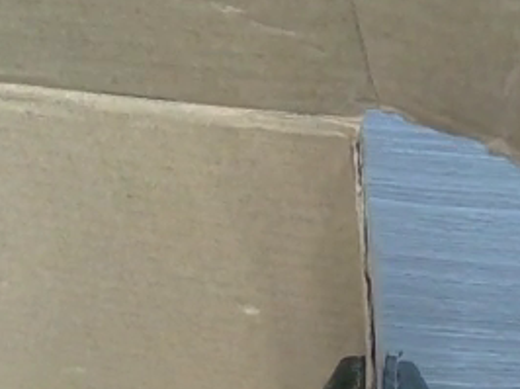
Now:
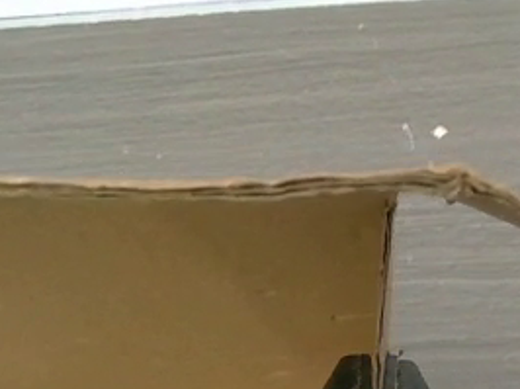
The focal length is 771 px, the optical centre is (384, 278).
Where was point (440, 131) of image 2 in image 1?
hidden
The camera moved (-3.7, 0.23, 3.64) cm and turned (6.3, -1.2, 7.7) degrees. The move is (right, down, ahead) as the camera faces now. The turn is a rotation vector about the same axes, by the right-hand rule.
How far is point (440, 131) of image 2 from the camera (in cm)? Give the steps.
In image 1: hidden, so can't triangulate
Estimated depth: about 42.4 cm
